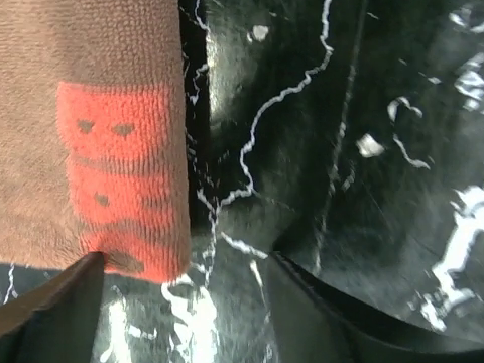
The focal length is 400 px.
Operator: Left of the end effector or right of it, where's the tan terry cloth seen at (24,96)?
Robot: left
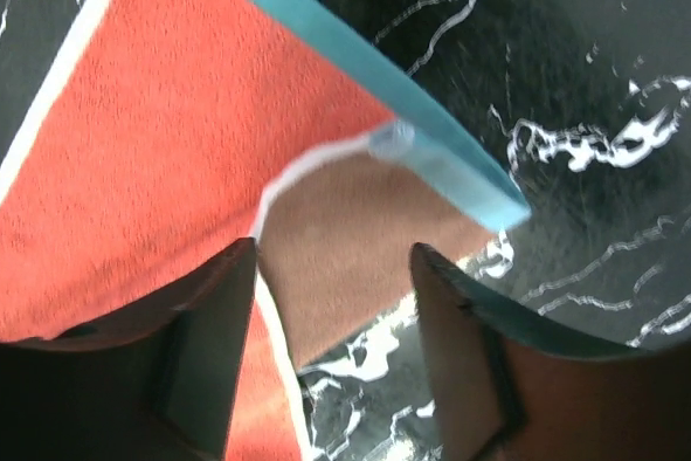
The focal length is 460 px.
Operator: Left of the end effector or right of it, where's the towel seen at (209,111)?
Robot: left
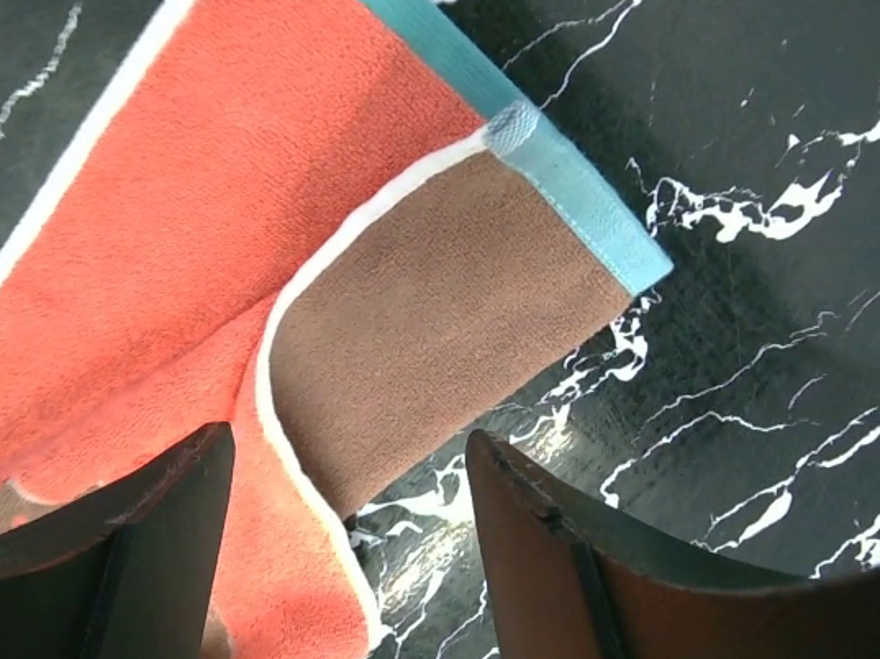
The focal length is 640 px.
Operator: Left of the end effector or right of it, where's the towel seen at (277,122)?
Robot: left
